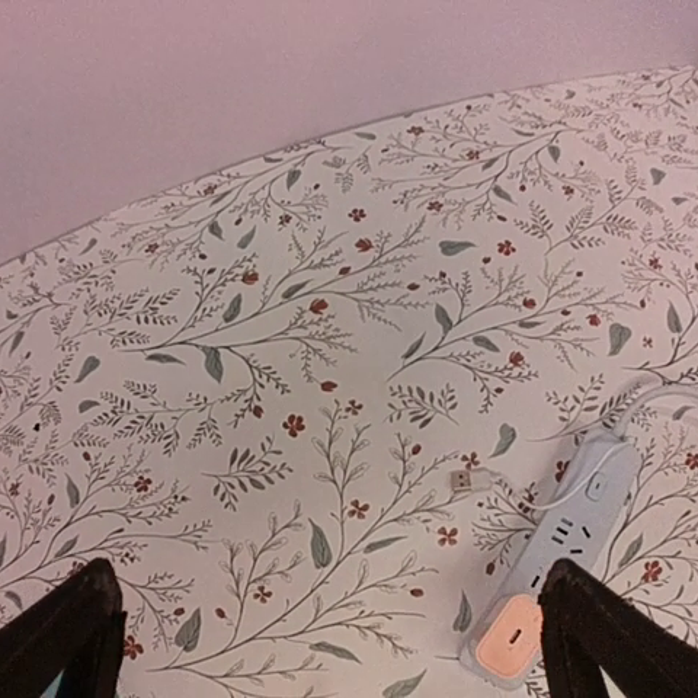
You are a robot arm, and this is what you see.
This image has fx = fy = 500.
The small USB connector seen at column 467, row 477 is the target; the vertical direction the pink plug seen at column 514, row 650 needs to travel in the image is up.
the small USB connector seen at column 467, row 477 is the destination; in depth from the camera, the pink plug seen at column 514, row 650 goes farther
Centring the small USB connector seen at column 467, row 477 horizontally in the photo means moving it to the left.
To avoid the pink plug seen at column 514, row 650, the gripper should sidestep left.
